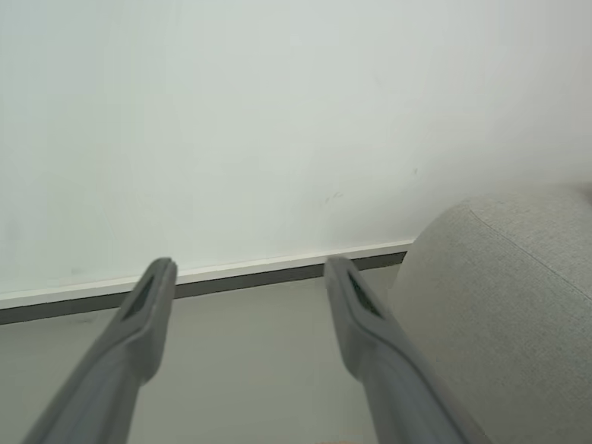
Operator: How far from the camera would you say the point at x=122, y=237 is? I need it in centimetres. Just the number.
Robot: 62.7
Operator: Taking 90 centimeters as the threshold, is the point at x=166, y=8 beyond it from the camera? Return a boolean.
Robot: False
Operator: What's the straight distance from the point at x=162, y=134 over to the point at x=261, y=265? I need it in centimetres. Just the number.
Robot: 35.2
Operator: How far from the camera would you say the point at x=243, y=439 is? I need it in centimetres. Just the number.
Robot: 53.5
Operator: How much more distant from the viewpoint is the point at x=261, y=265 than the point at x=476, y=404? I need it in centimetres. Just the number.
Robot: 27.4
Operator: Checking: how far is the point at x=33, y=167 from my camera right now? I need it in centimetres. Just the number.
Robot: 50.5
